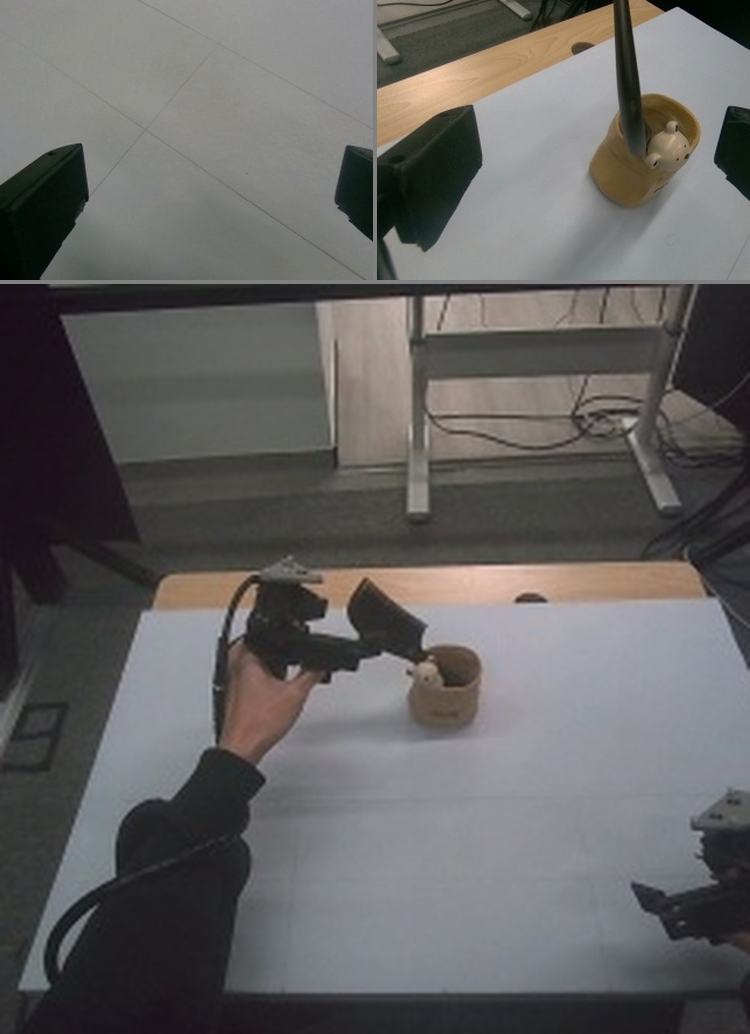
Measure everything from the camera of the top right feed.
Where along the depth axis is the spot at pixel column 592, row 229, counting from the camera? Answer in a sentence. The photo places the spot at pixel column 592, row 229 at a depth of 8.8 inches.
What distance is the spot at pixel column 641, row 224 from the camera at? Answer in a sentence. The distance from the camera to the spot at pixel column 641, row 224 is 9.1 inches.
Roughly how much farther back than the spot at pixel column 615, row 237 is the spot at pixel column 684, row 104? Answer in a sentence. Seen from the camera, the spot at pixel column 684, row 104 lies further off than the spot at pixel column 615, row 237 by about 4.3 inches.
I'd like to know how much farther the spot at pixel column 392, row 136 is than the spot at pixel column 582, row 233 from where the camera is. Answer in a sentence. Along the optical axis, the spot at pixel column 392, row 136 is offset behind the spot at pixel column 582, row 233 by 2.3 inches.
